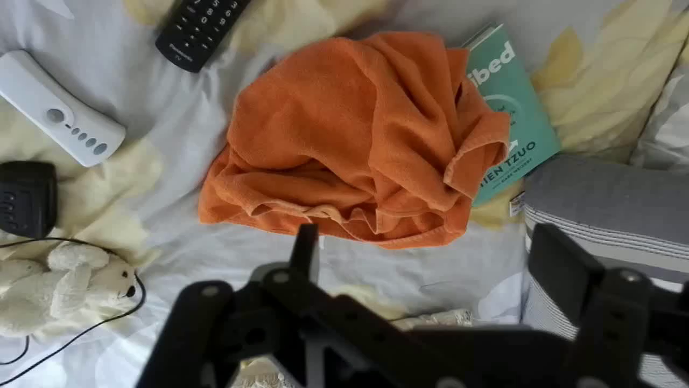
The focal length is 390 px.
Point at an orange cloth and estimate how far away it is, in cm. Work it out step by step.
Pixel: (333, 124)
Opposite edges: (232, 117), (506, 155)
Size in the image = √((506 - 232)² + (155 - 117)²) = 277 px
Actual size ≈ 31.3 cm
Distance from the camera = focal length × actual size / size in the image = 390 × 31.3 / 277 = 44.1 cm
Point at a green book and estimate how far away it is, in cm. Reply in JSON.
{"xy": [519, 118], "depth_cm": 54.7}
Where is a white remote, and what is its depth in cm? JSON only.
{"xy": [60, 109], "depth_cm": 41.6}
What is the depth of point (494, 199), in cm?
66.2
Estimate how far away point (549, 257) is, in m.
0.14
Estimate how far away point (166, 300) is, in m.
0.64
